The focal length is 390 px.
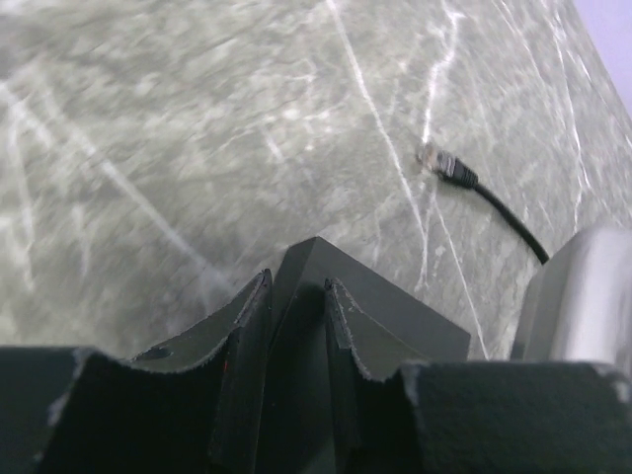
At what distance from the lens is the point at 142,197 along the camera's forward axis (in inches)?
5.84

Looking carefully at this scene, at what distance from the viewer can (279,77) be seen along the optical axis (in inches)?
7.66

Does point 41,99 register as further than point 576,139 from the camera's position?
No

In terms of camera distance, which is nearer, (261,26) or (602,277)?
(602,277)

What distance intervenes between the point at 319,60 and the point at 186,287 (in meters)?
0.142

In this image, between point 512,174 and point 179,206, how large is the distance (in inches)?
9.73

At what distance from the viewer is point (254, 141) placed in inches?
7.06

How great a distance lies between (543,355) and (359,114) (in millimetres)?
176

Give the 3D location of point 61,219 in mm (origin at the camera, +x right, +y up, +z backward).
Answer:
(-88, 7, -133)

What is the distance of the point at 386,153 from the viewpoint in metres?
0.223

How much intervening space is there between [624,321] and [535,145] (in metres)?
0.303

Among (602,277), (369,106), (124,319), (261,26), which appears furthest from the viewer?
(369,106)

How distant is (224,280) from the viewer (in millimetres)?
158

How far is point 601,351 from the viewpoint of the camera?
0.061 metres

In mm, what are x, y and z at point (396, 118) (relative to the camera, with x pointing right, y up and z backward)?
(50, 73, -234)

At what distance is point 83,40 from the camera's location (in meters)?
0.148

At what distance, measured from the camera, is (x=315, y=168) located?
0.194m
